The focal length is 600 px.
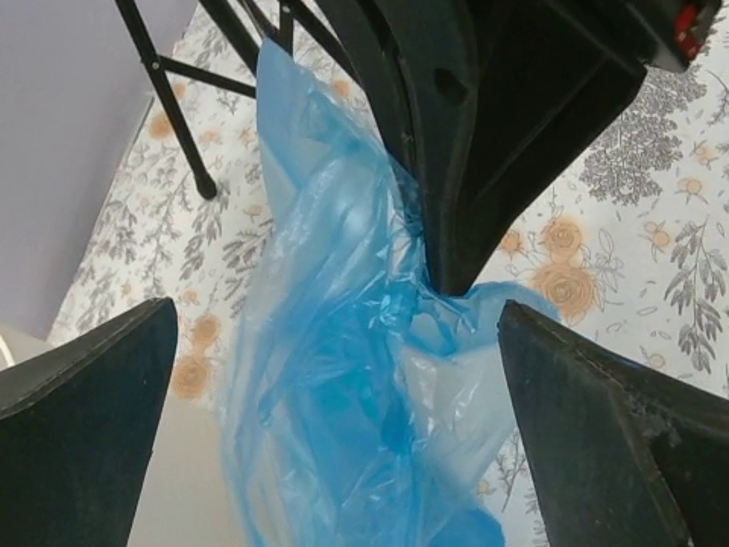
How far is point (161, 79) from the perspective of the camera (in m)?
0.453

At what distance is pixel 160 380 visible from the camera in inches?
5.47

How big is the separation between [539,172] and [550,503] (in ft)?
0.287

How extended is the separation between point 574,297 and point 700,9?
323 mm

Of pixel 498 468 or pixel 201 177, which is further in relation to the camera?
pixel 201 177

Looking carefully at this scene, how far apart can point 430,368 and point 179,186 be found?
0.478 metres

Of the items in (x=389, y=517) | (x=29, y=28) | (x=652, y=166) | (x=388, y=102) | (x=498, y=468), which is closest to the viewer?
(x=388, y=102)

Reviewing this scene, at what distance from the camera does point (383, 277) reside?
0.539 ft

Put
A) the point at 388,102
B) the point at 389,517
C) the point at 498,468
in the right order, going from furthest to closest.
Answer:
1. the point at 498,468
2. the point at 389,517
3. the point at 388,102

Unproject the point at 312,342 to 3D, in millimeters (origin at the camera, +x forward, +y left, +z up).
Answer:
(165, 15, -19)

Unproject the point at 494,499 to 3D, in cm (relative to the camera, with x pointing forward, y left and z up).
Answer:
(40.5, -8.6, -15.0)

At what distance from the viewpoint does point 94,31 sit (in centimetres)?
60.4

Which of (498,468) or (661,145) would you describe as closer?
(498,468)

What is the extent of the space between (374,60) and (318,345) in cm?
7.7

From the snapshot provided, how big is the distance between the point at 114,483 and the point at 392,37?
0.346 ft

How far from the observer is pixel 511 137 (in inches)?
5.85

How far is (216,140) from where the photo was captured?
0.605 metres

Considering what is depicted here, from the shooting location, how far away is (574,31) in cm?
12.5

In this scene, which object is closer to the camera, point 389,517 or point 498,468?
point 389,517

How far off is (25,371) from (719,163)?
1.560 ft

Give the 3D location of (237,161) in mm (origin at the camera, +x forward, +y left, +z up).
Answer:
(585, 126, 111)

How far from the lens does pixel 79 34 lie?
590 millimetres

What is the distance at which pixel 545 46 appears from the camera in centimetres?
13.8
